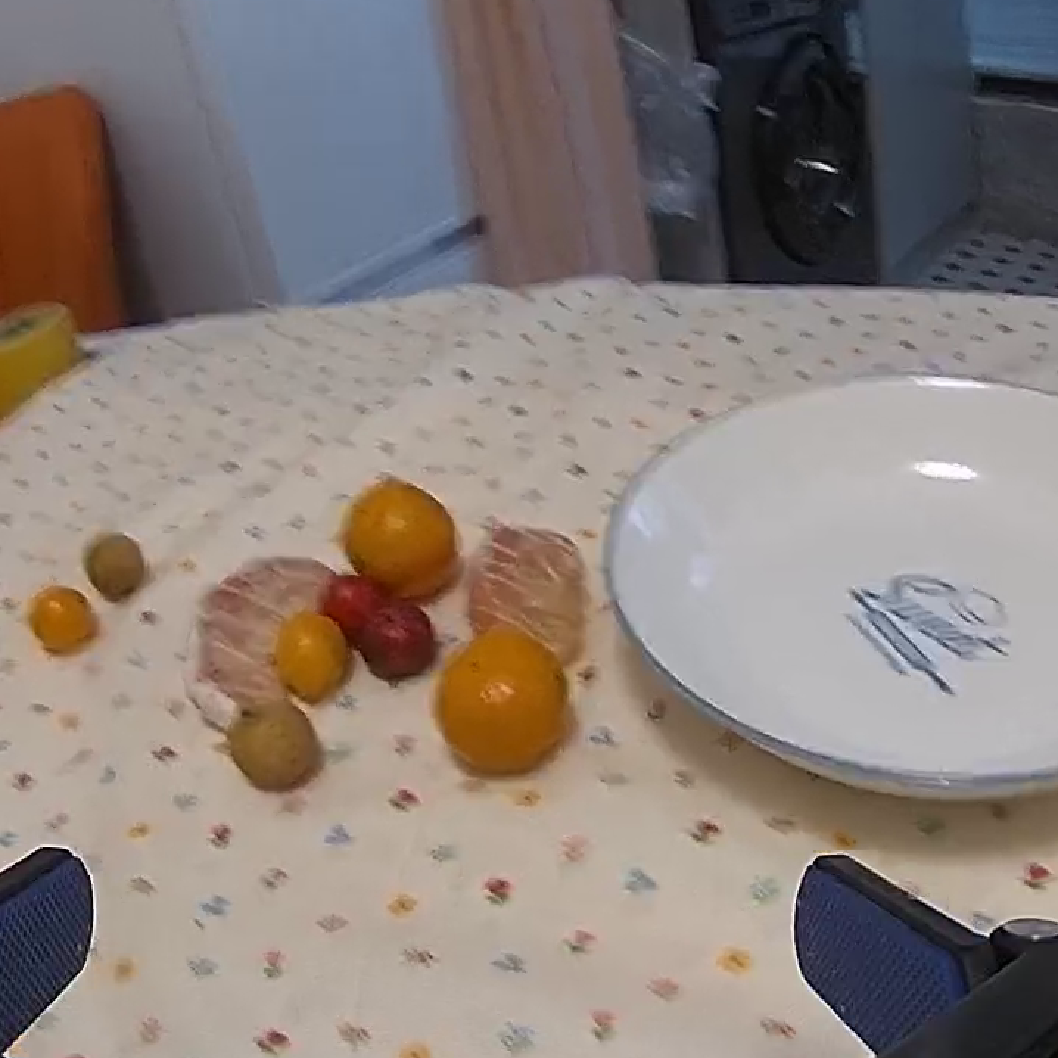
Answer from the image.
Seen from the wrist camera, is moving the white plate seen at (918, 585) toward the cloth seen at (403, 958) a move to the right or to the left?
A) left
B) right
A) left

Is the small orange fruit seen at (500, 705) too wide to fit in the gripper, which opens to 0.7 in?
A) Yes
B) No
A) Yes

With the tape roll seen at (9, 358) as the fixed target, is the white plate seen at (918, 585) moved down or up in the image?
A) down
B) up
B) up

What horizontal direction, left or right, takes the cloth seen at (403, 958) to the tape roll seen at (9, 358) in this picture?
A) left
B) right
A) left

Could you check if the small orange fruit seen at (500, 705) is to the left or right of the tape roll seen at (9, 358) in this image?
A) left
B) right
B) right

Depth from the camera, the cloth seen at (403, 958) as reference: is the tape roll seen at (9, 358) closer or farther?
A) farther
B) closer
A) farther

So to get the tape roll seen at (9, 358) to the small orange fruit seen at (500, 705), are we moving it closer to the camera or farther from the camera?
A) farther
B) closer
B) closer

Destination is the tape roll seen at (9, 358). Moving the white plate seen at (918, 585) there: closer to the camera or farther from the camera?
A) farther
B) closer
A) farther

